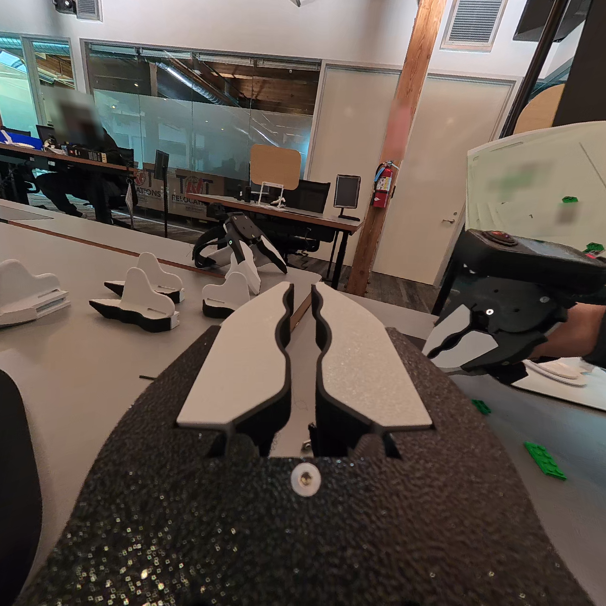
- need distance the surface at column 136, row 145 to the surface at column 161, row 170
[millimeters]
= 1864
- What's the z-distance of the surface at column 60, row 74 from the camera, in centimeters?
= 408.6
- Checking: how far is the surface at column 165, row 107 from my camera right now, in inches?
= 150.8
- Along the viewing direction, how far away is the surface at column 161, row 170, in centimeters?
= 298.8
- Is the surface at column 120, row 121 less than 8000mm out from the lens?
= Yes
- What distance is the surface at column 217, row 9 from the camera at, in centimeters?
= 317.0
